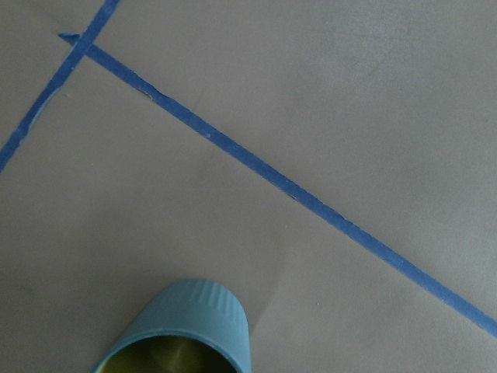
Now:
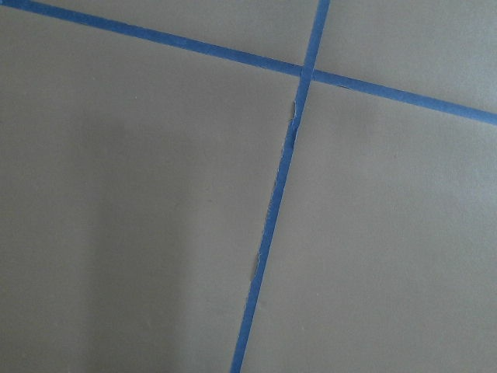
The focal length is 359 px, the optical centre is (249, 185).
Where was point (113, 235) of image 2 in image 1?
out of view
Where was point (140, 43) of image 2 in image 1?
[357, 243]
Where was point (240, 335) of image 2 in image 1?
out of view
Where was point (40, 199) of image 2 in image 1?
out of view
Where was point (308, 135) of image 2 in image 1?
out of view
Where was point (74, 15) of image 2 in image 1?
[287, 180]
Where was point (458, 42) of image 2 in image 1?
out of view
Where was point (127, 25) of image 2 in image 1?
[349, 215]
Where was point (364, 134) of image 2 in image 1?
out of view
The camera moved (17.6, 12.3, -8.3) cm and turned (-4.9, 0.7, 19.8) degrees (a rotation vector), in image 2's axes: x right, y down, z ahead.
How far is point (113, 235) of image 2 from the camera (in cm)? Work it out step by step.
In image 1: out of view, so can't triangulate
Depth: about 34.6 cm
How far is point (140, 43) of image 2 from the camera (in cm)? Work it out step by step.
In image 1: (357, 243)
Lens distortion: small
Corrected for the turn = (357, 243) rotated by (4.9, -0.7, -19.8) degrees = (360, 174)
Disparity in x = 360 - 140 = 220 px
Pixels from centre = 360 - 249 = 111 px
Depth = (focal length * move right - pixels from centre * move ahead) / disparity = (359 * 17.6 - 111 * (-8.3)) / 220 = (6318.4 - (-921.3)) / 220 = 7239.7 / 220 = 32.9 cm
